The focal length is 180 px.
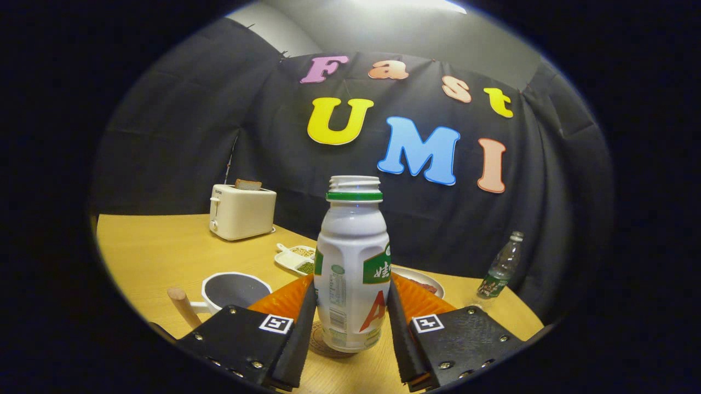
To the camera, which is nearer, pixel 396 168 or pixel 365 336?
pixel 365 336

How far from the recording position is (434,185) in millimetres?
703

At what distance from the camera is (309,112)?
0.86 meters

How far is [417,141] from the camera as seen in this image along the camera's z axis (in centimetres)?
71.7

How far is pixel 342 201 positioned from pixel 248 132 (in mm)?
1261

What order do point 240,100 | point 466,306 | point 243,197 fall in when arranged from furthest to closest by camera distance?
point 240,100
point 243,197
point 466,306

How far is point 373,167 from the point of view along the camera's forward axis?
765 mm

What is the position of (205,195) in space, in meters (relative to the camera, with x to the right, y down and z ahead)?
(-0.936, -0.059, 0.829)

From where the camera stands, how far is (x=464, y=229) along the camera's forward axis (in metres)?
0.67

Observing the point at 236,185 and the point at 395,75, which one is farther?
the point at 395,75

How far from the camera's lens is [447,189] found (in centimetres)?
68.8

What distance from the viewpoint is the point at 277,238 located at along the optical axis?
1.931ft

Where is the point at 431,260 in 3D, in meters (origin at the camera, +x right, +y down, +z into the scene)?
(0.335, 0.283, 0.701)

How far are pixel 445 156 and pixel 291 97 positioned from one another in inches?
38.79

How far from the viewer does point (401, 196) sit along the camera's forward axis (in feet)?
2.41

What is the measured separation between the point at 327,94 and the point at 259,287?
105.6 centimetres

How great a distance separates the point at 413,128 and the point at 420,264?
2.287 ft

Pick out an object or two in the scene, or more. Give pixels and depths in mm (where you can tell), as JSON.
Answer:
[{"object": "worktop", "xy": [153, 258]}, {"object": "round coaster", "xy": [319, 340]}, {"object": "cup", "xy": [235, 289], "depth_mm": 163}, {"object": "uncapped white drink bottle", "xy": [354, 268], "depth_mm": 99}]
